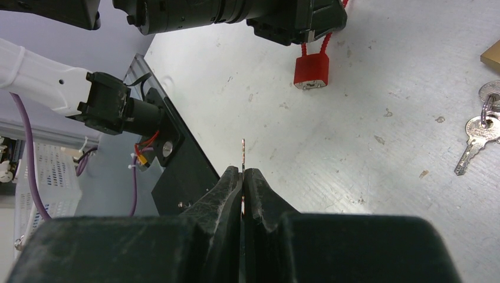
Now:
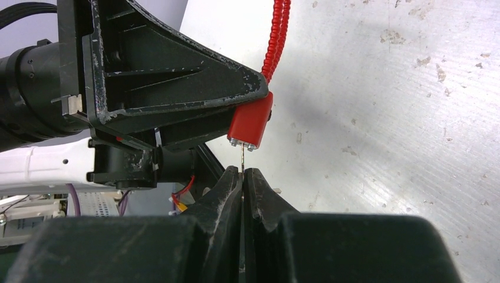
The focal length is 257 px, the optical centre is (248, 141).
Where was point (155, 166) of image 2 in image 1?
[125, 112]
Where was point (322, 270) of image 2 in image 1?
on the gripper
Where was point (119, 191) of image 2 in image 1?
[81, 150]
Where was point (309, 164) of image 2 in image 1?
[254, 117]
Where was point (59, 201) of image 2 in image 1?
[8, 161]
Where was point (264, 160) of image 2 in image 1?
[221, 117]
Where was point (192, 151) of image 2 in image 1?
[161, 110]
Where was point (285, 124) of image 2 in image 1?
[242, 87]
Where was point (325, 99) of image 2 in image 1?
[274, 68]
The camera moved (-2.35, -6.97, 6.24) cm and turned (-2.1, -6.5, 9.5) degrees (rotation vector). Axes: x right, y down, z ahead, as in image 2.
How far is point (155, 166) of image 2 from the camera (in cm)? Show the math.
Same point in image 1: (125, 112)
Lens distortion: small
With the camera's turn undone = (125, 112) rotated by (2.1, 6.5, -9.5) degrees = (155, 122)
Shift in y = 122 - 166 = -44 px
Pixels from centre = 122 - 141 = -19 px
Depth = (focal length · move down - pixels from centre · move ahead) / shift = (257 · (-6.97) - (-19) · 6.24) / (-44) = (-1791.29 - (-118.56)) / (-44) = -1672.73 / (-44) = 38.0 cm
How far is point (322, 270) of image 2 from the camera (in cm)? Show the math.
Same point in image 1: it moves with the camera, so can't triangulate
Depth ≈ 3.0 cm
